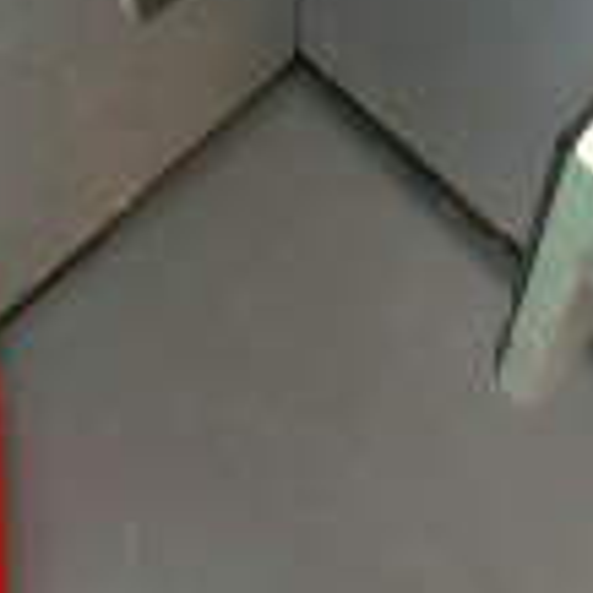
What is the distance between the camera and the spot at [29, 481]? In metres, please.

About 0.312 m.

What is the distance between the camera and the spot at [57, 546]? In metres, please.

About 0.301 m.

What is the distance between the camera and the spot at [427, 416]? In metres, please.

About 0.329 m.

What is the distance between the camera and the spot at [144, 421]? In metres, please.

About 0.325 m.

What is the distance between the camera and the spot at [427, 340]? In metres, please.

About 0.345 m.

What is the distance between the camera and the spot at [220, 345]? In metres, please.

About 0.342 m.

